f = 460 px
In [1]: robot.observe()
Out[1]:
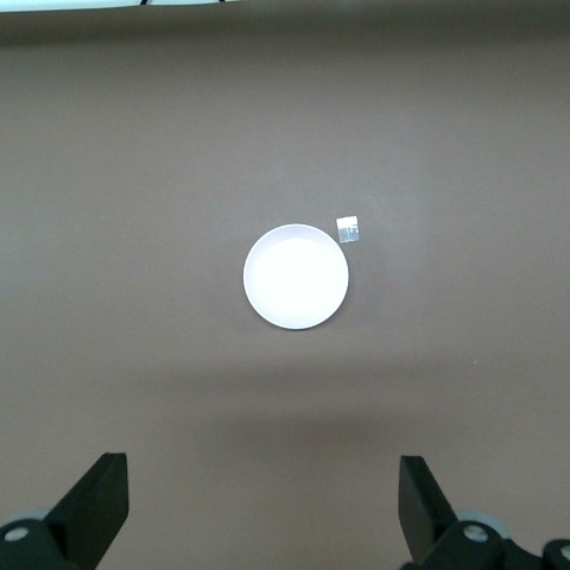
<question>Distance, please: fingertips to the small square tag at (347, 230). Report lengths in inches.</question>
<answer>16.7 inches from the fingertips.</answer>
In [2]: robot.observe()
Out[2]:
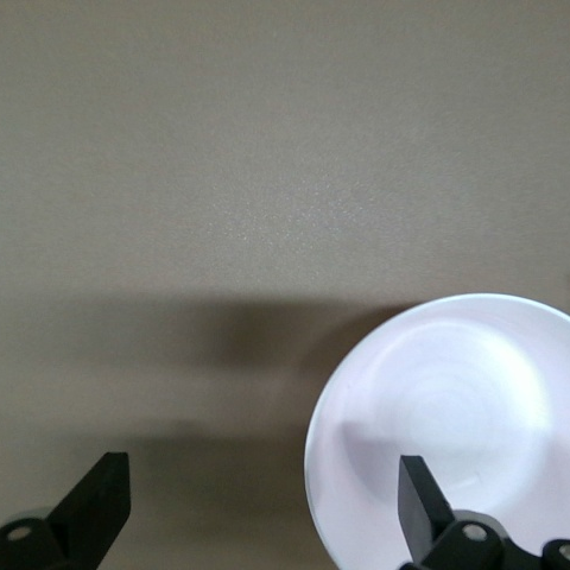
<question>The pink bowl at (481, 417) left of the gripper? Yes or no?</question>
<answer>no</answer>
